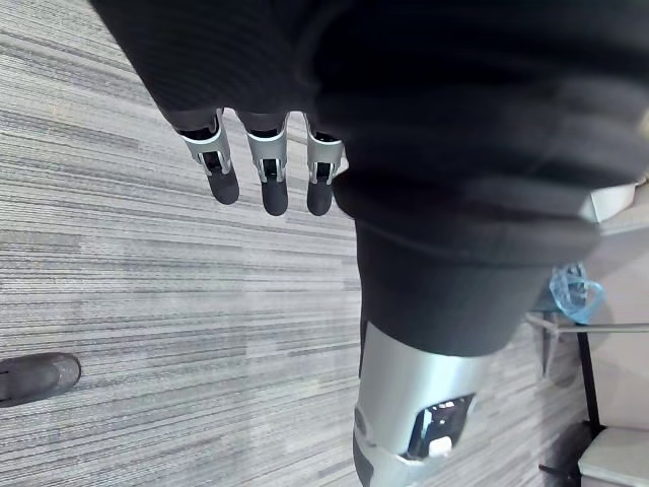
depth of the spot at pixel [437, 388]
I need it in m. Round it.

0.08 m.

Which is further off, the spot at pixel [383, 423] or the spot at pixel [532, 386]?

The spot at pixel [532, 386].

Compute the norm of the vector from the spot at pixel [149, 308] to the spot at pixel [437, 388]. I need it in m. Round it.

0.60 m.

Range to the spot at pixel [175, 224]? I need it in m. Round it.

0.59 m.

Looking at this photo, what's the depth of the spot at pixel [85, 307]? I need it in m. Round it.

0.50 m.

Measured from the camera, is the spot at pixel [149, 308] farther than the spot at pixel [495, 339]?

Yes.

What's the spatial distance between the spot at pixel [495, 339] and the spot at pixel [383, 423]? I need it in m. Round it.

0.04 m.

